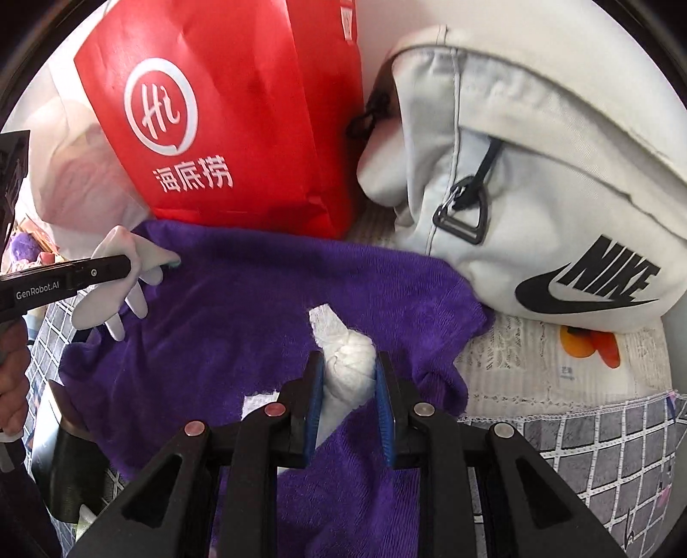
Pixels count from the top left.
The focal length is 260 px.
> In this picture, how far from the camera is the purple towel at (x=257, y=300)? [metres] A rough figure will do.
Roughly 0.20 metres.
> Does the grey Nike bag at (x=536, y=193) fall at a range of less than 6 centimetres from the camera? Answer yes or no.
no
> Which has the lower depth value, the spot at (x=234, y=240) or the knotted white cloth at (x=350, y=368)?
Going with the knotted white cloth at (x=350, y=368).
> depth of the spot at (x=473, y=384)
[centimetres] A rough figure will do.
15 centimetres from the camera.
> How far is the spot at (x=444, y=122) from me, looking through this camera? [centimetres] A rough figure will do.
Somewhere near 12 centimetres.
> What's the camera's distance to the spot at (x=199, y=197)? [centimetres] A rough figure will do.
Its depth is about 19 centimetres.
